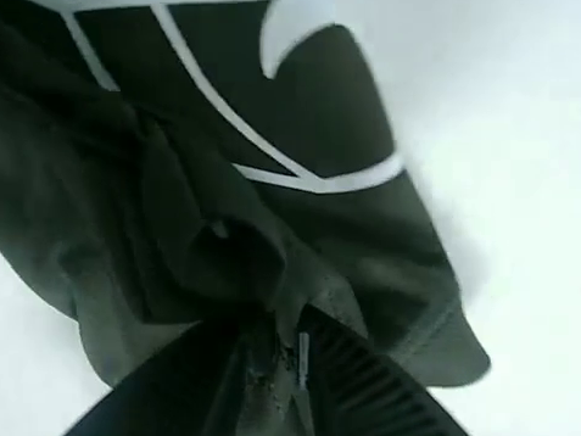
how far away is the point at column 211, row 308 from the camera in this shot
Reply in plain English. Somewhere near 13.6 cm.
What depth does the camera see the point at column 140, row 317 at? Reply in plain English. It's roughly 14.1 cm from the lens.
Depth reading at the point at column 177, row 292? Reply in plain English. Its depth is about 13.6 cm.
